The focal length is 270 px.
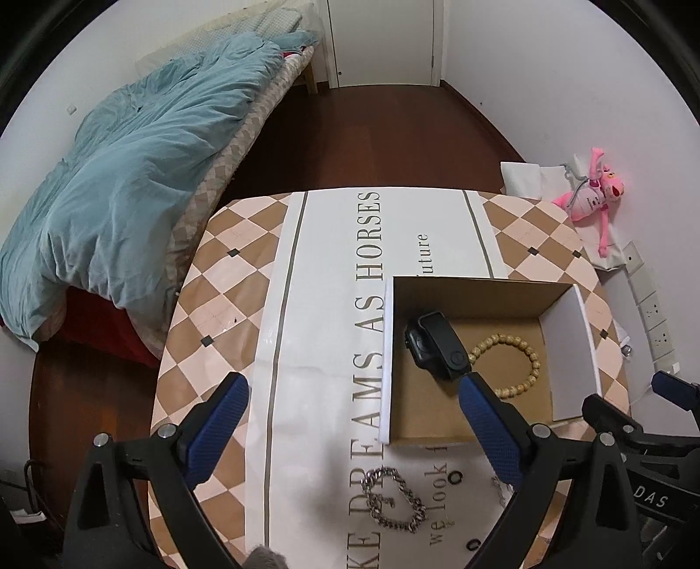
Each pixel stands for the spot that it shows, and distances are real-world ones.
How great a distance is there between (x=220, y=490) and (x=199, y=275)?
24.9 centimetres

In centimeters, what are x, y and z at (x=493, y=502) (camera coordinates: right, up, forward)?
(12.5, -18.1, 16.1)

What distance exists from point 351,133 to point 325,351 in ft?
4.53

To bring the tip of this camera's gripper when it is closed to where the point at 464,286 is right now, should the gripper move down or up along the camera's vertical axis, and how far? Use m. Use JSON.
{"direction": "up", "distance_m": 0.044}

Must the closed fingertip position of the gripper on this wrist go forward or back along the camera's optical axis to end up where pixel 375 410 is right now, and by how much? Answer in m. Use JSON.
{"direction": "forward", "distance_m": 0.085}

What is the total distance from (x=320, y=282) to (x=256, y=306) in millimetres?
73

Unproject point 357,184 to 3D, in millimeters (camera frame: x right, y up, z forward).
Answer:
(20, 463, 1032)

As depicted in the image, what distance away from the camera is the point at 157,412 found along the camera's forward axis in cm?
21.8

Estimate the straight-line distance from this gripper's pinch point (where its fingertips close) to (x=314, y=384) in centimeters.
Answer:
11.4

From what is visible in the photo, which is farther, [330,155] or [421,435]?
[330,155]

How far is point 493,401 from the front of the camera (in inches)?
3.32

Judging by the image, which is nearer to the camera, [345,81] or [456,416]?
[456,416]

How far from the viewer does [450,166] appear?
107.2cm

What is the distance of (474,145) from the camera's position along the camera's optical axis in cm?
116.9

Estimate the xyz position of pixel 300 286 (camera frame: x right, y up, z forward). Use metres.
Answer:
(-0.055, 0.012, 0.281)

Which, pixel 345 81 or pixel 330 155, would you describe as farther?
pixel 345 81

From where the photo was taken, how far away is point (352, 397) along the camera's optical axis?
0.22 m

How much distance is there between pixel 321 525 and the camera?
166 mm

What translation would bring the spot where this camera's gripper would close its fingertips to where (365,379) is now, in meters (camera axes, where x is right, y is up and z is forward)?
(0.012, -0.037, 0.099)

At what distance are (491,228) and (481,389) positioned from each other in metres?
0.27

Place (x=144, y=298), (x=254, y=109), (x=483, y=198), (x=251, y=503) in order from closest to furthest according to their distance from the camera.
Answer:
(x=251, y=503) → (x=144, y=298) → (x=483, y=198) → (x=254, y=109)

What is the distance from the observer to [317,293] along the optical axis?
0.28m

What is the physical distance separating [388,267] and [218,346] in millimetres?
199

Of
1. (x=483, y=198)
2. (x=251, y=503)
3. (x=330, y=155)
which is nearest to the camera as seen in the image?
(x=251, y=503)

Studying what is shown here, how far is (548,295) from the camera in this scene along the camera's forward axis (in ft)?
0.65

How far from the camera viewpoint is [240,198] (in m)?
1.05

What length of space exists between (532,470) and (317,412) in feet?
0.64
